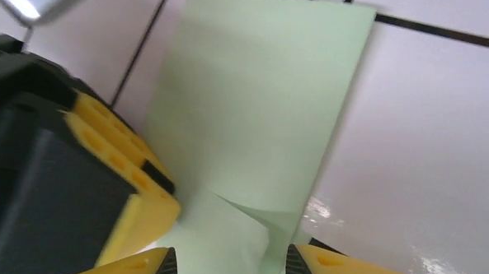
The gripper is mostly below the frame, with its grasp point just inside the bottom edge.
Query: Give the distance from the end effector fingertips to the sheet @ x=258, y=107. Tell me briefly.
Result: About 3.2 in from the sheet @ x=258, y=107.
